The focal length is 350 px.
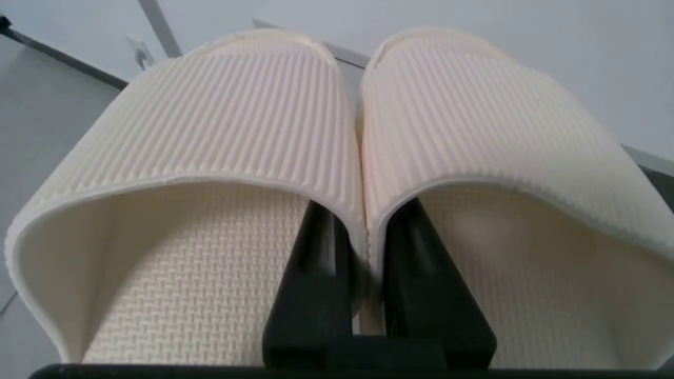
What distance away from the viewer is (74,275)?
0.492ft

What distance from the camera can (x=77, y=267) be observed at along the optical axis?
149 millimetres

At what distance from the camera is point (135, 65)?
3.131ft
